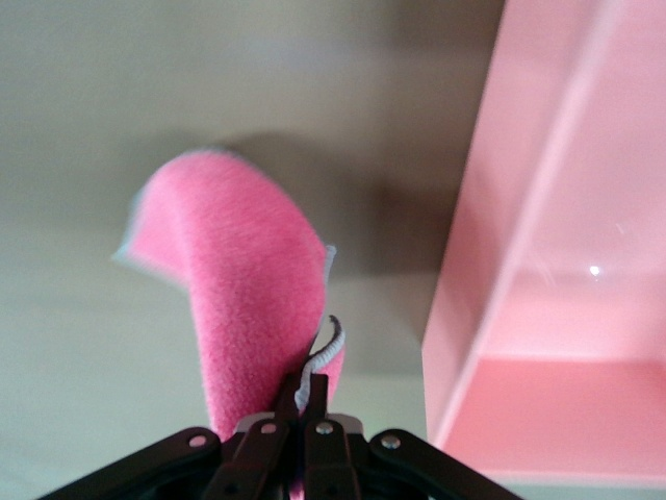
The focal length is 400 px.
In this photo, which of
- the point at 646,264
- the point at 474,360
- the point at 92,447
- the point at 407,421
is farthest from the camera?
the point at 92,447

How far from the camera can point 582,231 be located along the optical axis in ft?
0.880

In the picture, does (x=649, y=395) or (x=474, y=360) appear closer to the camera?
(x=474, y=360)

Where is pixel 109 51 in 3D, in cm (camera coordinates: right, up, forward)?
(-11.5, 10.2, 20.2)

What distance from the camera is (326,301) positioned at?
1.047 feet

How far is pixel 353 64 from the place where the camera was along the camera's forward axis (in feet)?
0.671

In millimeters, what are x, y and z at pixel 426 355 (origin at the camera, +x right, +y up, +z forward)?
(73, -84, 324)

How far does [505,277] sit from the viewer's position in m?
0.169

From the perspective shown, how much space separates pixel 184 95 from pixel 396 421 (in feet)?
1.250

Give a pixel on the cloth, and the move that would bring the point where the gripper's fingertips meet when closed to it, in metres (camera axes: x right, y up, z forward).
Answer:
[234,302], offset (-0.028, 0.040, -0.007)

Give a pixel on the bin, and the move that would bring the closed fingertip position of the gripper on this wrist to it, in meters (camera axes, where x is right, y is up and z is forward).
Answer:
(541, 250), offset (0.155, 0.061, 0.116)

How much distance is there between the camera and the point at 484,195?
20.2 cm

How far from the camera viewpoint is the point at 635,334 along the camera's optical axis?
1.111ft

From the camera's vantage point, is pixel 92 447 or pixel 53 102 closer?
pixel 53 102

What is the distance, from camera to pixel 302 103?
0.716ft

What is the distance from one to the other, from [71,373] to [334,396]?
0.261 metres

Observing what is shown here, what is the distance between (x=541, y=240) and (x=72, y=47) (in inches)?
11.75

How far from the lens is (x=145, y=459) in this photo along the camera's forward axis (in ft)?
0.335

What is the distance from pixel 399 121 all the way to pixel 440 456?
6.83 inches
